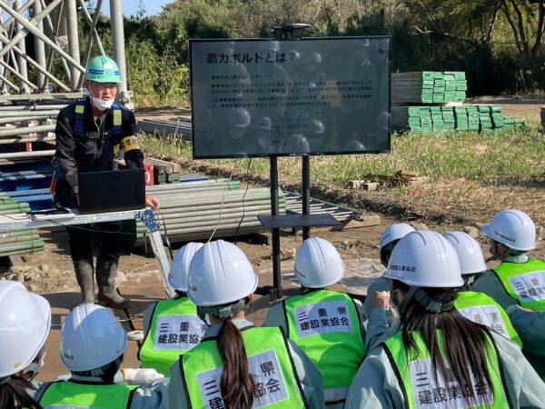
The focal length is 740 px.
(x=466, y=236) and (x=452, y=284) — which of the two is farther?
(x=466, y=236)

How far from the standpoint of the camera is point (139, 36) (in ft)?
122

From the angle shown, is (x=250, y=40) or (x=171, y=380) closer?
(x=171, y=380)

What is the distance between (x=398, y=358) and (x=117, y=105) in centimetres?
464

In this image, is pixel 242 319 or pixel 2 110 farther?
pixel 2 110

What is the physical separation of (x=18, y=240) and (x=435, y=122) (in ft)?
47.7

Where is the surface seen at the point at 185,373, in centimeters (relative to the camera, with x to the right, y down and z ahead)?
(-32, 62, 273)

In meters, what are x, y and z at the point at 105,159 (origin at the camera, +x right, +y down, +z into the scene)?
(-1.52, -0.41, 6.78)

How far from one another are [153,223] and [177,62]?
32885mm

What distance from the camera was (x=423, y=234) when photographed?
3.01m

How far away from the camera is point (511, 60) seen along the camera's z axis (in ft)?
123

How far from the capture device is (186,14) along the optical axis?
234 ft

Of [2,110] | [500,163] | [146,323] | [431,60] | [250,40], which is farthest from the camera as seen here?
[431,60]

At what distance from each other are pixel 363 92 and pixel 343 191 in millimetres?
5107

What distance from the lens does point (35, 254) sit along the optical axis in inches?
352

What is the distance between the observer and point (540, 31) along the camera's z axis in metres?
35.8

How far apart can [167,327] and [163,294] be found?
3618 millimetres

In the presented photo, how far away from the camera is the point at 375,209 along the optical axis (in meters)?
11.5

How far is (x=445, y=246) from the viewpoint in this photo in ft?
9.78

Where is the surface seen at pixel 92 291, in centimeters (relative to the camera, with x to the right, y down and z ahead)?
(-167, 80, 689)

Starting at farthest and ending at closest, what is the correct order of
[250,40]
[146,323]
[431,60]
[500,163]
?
[431,60]
[500,163]
[250,40]
[146,323]

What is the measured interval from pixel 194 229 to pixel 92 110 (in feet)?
9.72

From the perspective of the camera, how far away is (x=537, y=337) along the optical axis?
144 inches
